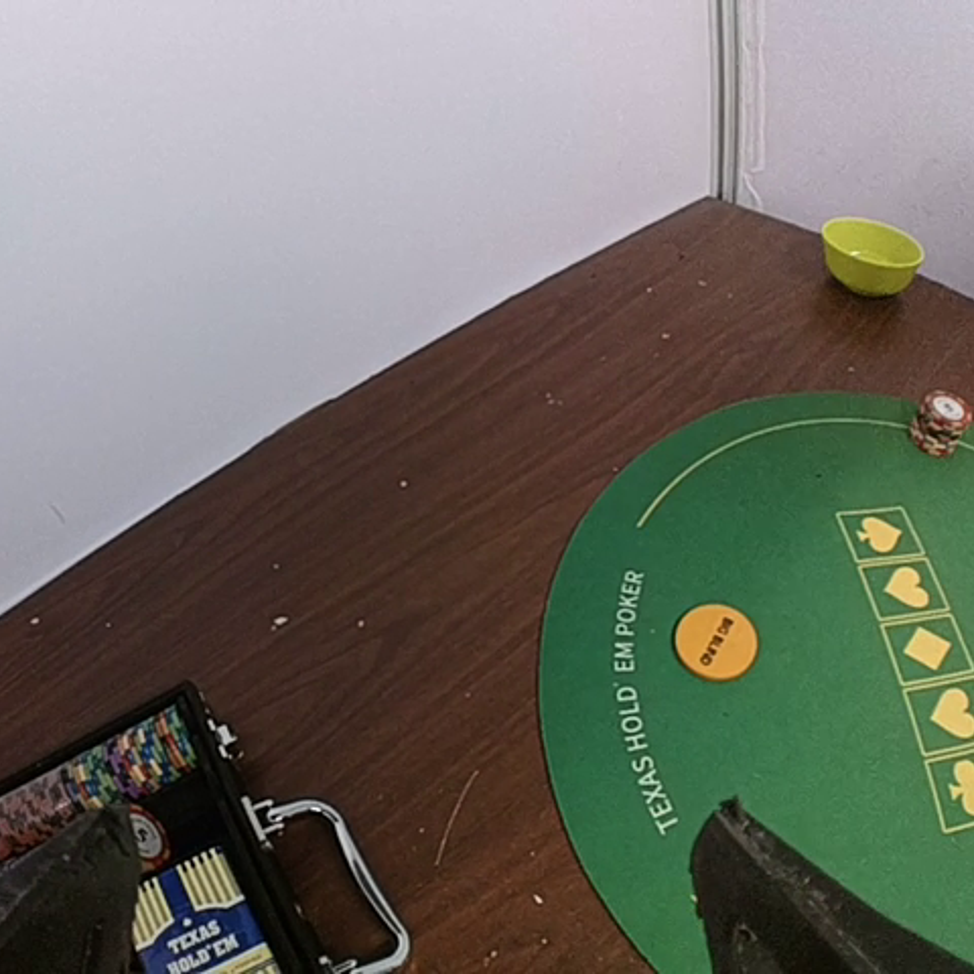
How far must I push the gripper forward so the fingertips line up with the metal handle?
15.8cm
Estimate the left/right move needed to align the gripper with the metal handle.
7.1cm to the left
